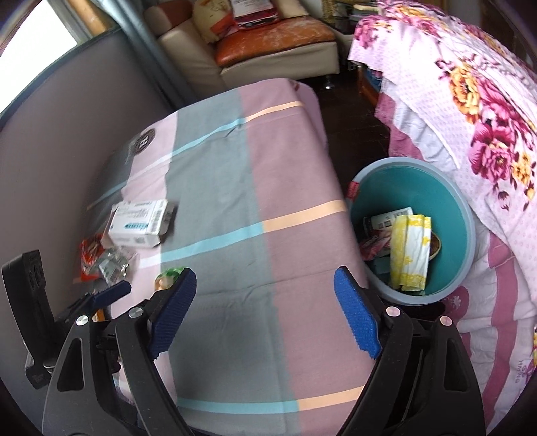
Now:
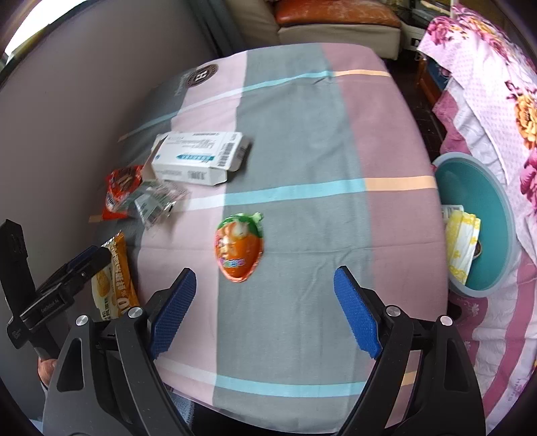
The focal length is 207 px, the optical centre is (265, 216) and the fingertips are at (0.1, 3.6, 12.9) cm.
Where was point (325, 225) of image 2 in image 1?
[232, 269]
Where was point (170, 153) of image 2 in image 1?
[120, 223]
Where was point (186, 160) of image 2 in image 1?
[130, 228]
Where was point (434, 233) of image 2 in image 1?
[339, 258]
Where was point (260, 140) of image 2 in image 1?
[183, 202]
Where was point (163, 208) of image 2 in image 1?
[120, 269]
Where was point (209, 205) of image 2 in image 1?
[152, 263]
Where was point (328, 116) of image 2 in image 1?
[234, 168]
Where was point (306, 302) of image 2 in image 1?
[225, 336]
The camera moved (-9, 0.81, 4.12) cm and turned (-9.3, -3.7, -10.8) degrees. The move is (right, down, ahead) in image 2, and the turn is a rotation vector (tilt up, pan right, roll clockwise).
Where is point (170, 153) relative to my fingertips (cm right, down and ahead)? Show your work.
In image 1: (120, 223)
Lens distortion: too large to triangulate
Estimated depth: about 25.5 cm
Right of the camera: about -13.2 cm
Down from the camera: about -8.7 cm
From the fingertips = (right, down, depth) - fingertips = (-13.2, -8.7, 25.5) - (0.1, 3.6, 12.9) = (-13.3, -12.3, 12.6) cm
If I closed now, would that point be between the fingertips? no
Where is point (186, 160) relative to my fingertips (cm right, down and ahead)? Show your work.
In image 1: (130, 228)
Lens distortion: too large to triangulate
Estimated depth: about 24.4 cm
Right of the camera: about -10.2 cm
Down from the camera: about -7.2 cm
From the fingertips = (right, down, depth) - fingertips = (-10.2, -7.2, 24.4) - (0.1, 3.6, 12.9) = (-10.3, -10.8, 11.5) cm
If I closed now, would that point be between the fingertips? no
